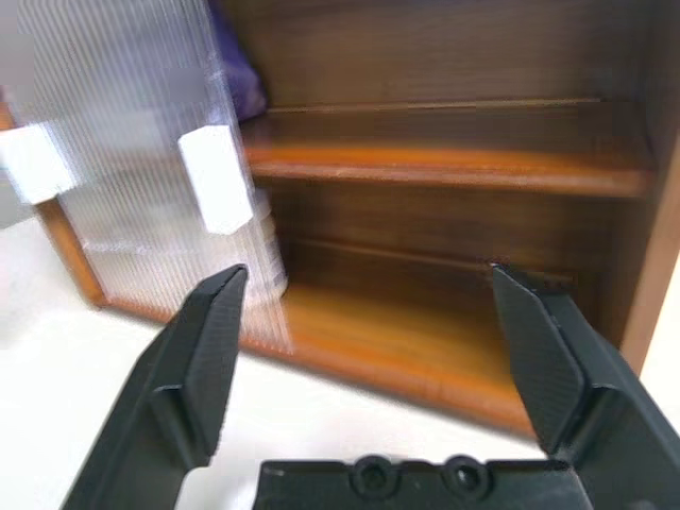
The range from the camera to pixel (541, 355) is 0.08 metres.
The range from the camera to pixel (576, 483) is 0.06 metres.
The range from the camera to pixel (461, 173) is 0.20 metres.
